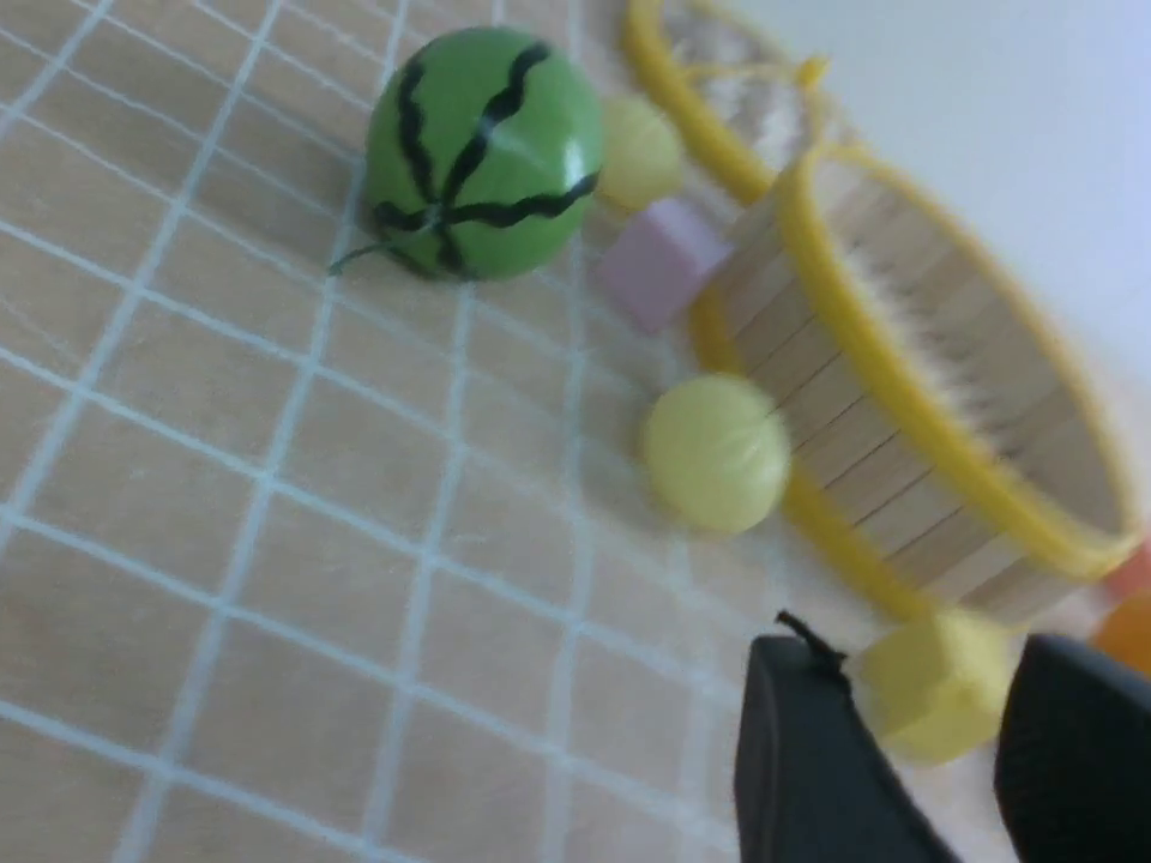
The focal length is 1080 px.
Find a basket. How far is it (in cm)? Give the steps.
Location: (957, 499)
Endpoints: (753, 205), (1055, 600)
Span in pixels = √((1055 - 753)² + (600 - 205)²) = 497 px
True span ≈ 19.7 cm
Depth = focal length × true span / span in pixels = 1080 × 19.7 / 497 = 42.8 cm
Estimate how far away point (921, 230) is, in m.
0.557
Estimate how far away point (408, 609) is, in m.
0.267
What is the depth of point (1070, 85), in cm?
75.6
